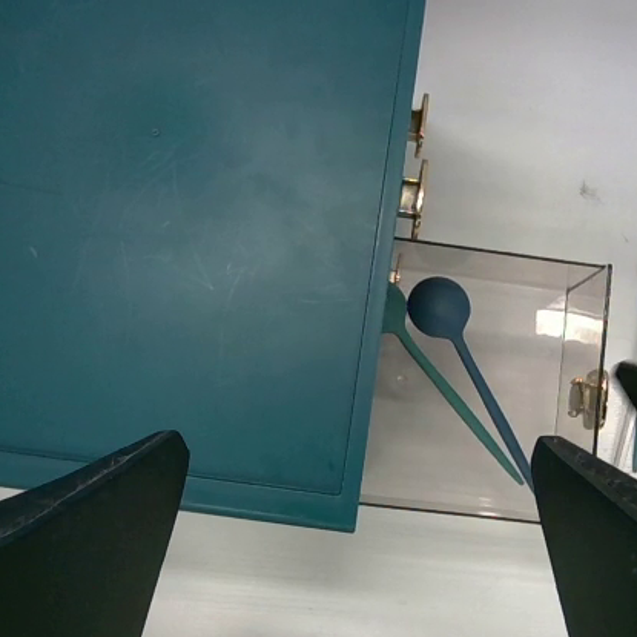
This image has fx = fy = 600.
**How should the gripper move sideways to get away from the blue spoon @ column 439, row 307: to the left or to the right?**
left

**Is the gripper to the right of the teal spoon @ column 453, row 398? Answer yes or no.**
no

